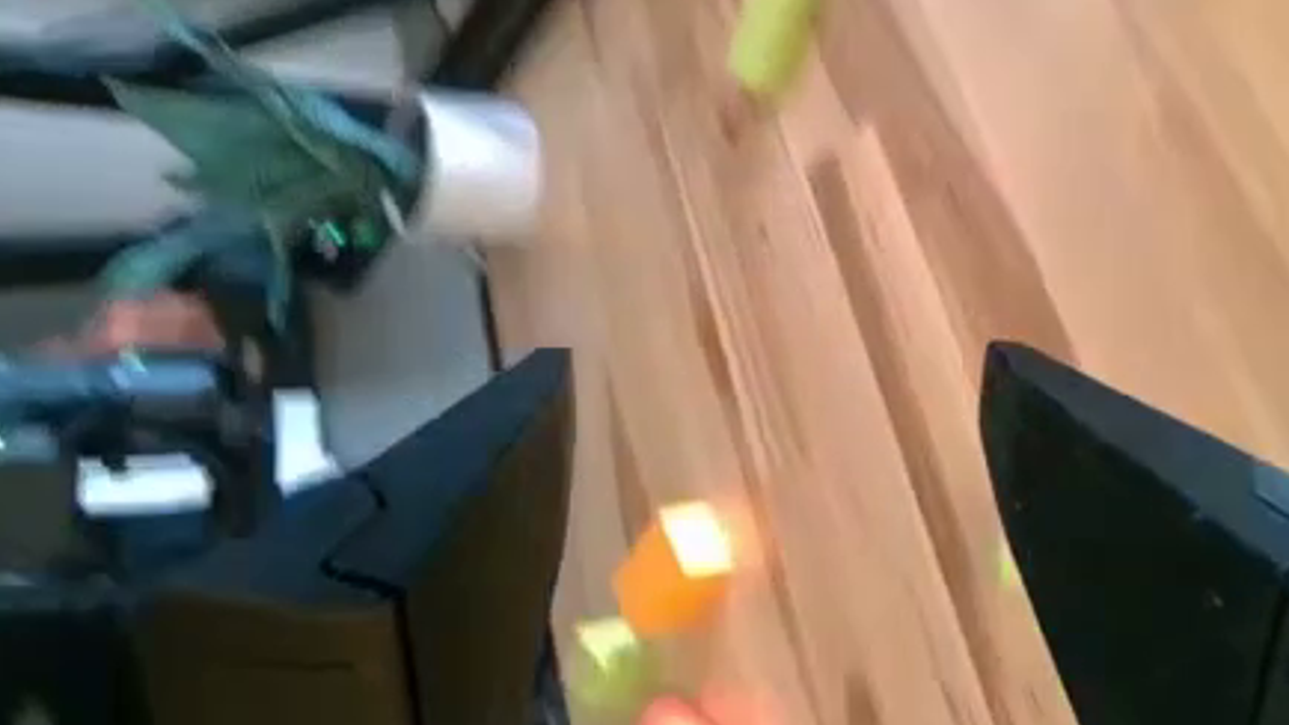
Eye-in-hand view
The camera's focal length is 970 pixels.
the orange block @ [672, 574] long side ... 7 centimetres
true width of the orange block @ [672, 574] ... 5 centimetres
